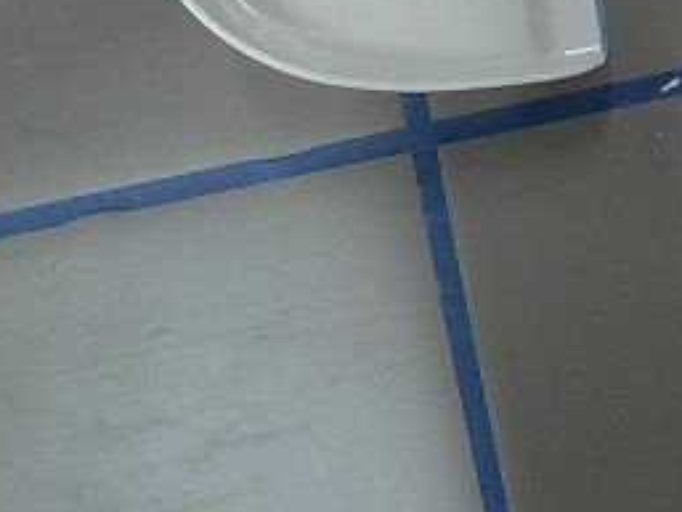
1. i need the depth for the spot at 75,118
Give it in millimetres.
495 millimetres
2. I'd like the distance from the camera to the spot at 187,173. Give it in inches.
19.5 inches
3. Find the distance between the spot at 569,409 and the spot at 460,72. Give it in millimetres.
142 millimetres
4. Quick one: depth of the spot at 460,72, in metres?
0.462 metres
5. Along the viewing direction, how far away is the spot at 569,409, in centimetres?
49.6 centimetres
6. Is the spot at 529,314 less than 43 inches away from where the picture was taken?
yes
